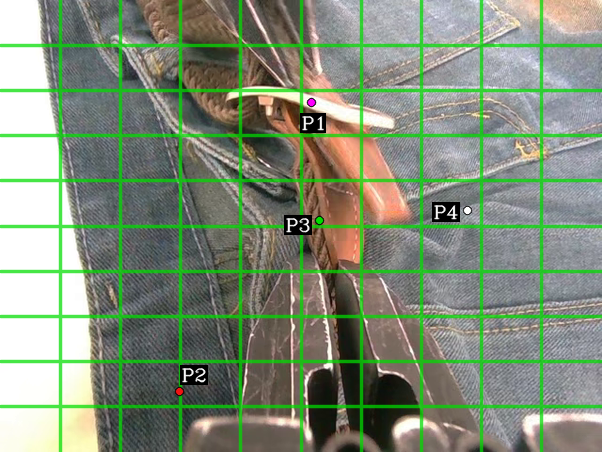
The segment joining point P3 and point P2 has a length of 8 centimeters.
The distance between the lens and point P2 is 12 centimeters.
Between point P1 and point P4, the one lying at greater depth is point P4.
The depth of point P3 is 10 centimeters.
